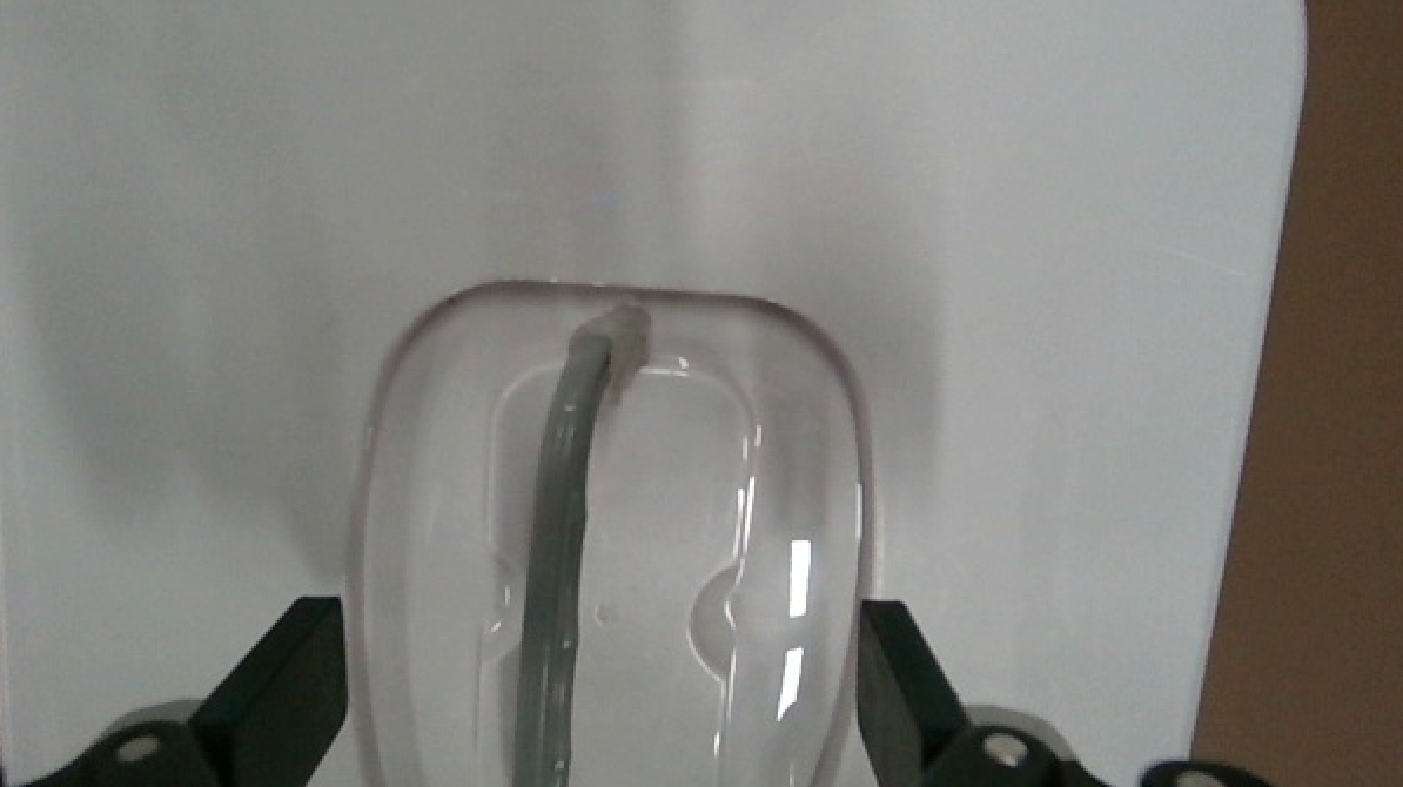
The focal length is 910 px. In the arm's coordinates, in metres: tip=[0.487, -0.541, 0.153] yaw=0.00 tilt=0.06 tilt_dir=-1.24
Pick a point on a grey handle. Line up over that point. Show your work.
Grey handle: at (558, 604)
Spot straight below the gripper: (602, 635)
Error right in the picture: about -0.008 m
Error up in the picture: about 0.007 m
Picture right, in the arm's axes = (cos(yaw), sin(yaw)) = (cos(0.00), sin(0.00)) = (1.000, 0.000)
Picture up, in the arm's axes = (-sin(yaw), cos(yaw)) = (0.000, 1.000)
Move = error right * picture right + error up * picture up = -0.008 * (1.000, 0.000) + 0.007 * (0.000, 1.000) = (-0.008, 0.007) m
Target = tip + move = (0.487, -0.541) + (-0.008, 0.007) = (0.479, -0.534) m
Length of the move = sqrt((-0.008)^2 + 0.007^2) = 0.011 m
Lined up already (within 0.02 m)? 0.011 < 0.02, so yes
